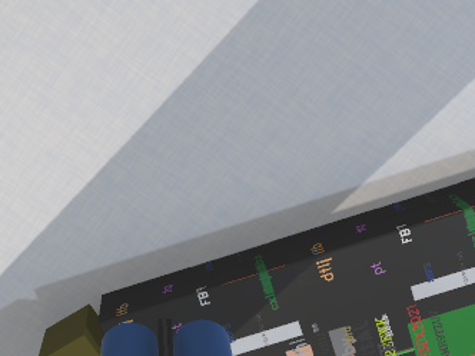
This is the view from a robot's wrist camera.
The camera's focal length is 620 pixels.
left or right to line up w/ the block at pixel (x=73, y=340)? Left
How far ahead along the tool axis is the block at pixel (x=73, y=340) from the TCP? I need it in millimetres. 134 millimetres
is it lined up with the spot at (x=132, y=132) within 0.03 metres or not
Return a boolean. True
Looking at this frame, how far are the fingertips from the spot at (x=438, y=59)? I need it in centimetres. 21.4 centimetres
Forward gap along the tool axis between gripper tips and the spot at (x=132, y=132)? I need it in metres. 0.166 metres
